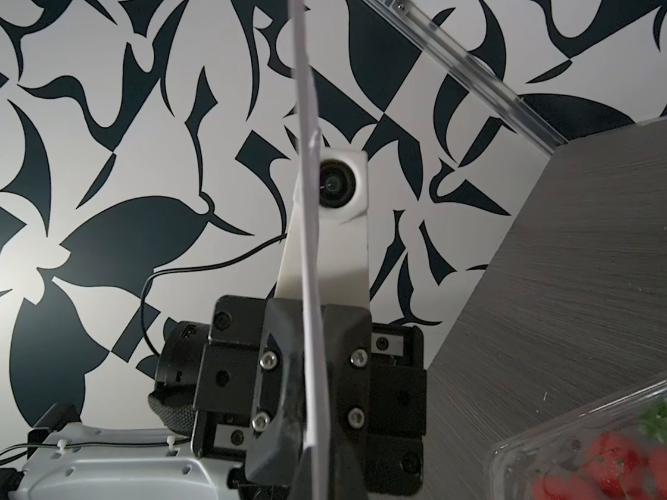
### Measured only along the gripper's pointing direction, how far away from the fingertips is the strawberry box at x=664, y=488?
101 millimetres or so.

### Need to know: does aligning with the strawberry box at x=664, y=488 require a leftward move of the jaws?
Nope

